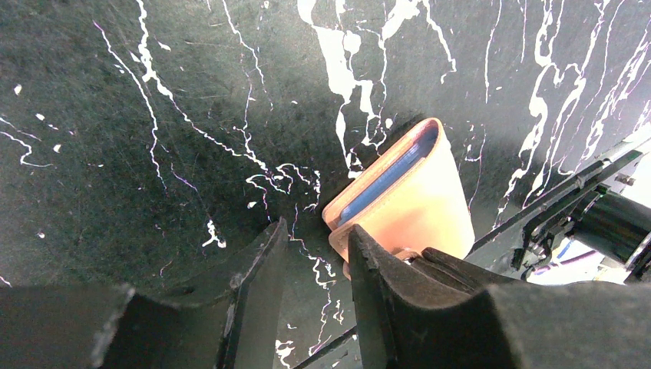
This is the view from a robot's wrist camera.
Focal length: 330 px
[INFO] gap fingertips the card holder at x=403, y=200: 0.044m
